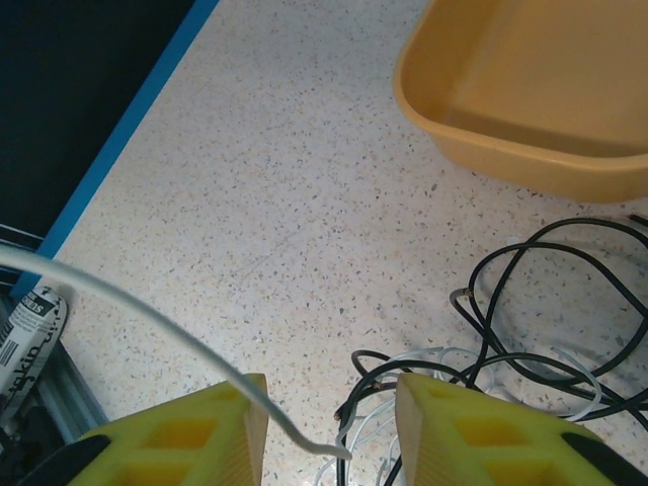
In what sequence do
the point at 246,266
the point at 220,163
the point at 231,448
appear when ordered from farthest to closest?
the point at 220,163, the point at 246,266, the point at 231,448

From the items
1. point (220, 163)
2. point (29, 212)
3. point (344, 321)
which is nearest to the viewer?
point (344, 321)

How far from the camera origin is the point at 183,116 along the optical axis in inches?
17.67

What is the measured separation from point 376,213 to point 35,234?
0.486 meters

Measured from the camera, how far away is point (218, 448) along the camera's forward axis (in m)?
0.061

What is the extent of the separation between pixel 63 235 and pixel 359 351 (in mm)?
450

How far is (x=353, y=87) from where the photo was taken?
0.338 m

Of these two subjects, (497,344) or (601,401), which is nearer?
(601,401)

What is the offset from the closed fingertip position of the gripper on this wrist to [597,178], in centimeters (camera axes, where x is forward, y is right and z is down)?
(8.3, 12.1, -6.5)

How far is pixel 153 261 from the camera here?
0.387 metres

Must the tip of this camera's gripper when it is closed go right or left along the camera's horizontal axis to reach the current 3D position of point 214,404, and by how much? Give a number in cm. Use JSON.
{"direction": "left", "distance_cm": 2.2}

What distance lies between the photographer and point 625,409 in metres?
0.182

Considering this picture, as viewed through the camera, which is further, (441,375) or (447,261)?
(447,261)

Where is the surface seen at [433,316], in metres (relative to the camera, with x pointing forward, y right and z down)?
(0.241, 0.066, 0.042)

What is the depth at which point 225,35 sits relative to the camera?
466mm

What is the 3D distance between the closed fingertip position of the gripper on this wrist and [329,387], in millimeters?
174

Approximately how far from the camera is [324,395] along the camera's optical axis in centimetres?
25.7

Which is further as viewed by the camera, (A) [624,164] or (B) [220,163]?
(B) [220,163]

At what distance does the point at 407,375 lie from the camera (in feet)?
0.283

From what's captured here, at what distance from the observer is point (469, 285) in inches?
9.31

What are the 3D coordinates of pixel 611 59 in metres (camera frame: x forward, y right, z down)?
(0.239, 0.174, -0.114)

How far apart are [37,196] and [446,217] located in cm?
51.8

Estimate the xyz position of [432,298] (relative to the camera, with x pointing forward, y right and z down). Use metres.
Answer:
(0.245, 0.066, 0.032)

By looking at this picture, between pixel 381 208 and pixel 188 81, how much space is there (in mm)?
323

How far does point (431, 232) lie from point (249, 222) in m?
0.159

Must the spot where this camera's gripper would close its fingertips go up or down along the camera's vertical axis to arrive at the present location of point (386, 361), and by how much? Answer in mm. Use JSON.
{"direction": "down", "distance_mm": 36}

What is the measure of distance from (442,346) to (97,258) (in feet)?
1.253
